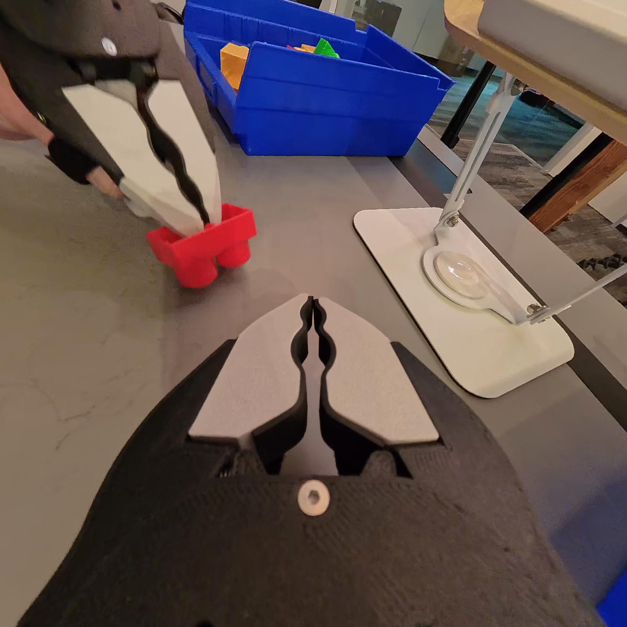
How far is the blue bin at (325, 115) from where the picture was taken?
31 cm.
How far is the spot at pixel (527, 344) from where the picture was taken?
25 cm.
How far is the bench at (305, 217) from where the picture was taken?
28 cm.
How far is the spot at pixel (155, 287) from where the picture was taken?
19 cm.
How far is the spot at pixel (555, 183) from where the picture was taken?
144 cm.
